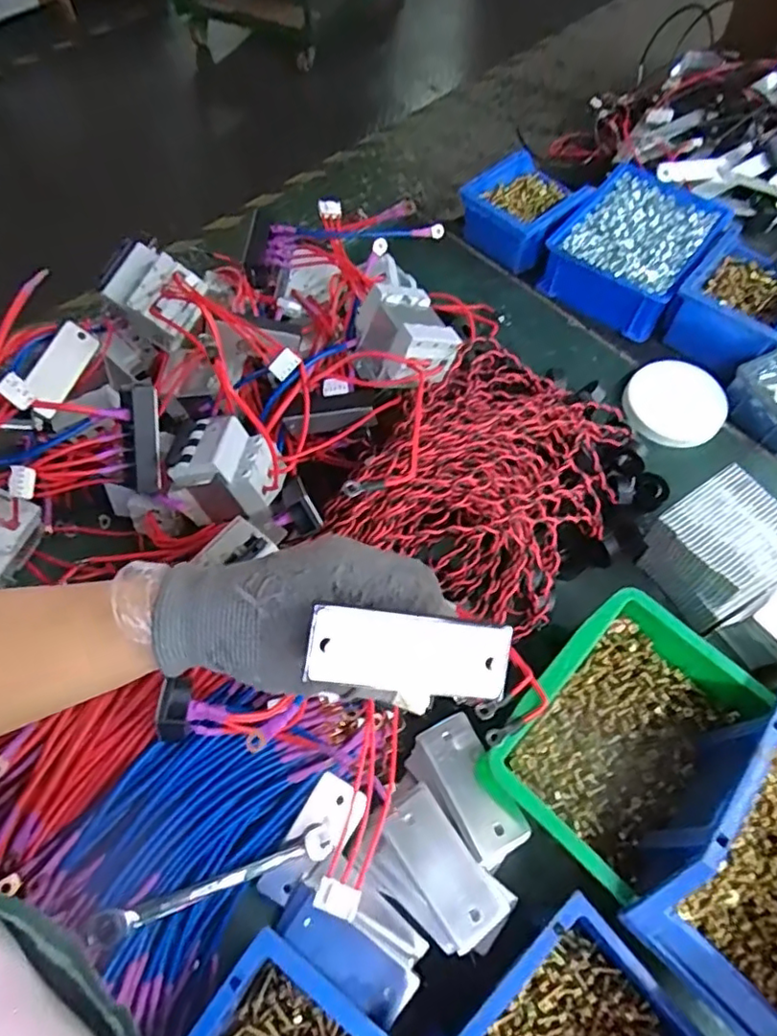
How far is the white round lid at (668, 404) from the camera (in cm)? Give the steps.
Edge pixels: (621, 404), (728, 404)
True size across the line of sight ≈ 11.1 cm
Size in pixels = 728 - 621 = 107 px
Focal length ≈ 600 px
Distance = focal length · true size / size in pixels = 600 · 11.1 / 107 = 62.2 cm
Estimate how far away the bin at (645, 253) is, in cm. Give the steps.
Edge pixels: (673, 185), (581, 315)
True size across the line of sight ≈ 19.2 cm
Size in pixels = √((673 - 581)² + (315 - 185)²) = 159 px
Distance = focal length · true size / size in pixels = 600 · 19.2 / 159 = 72.5 cm
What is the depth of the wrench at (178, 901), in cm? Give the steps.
Edge pixels: (85, 939), (333, 836)
True size across the line of sight ≈ 18.2 cm
Size in pixels = √((333 - 85)² + (939 - 836)²) = 269 px
Distance = focal length · true size / size in pixels = 600 · 18.2 / 269 = 40.6 cm
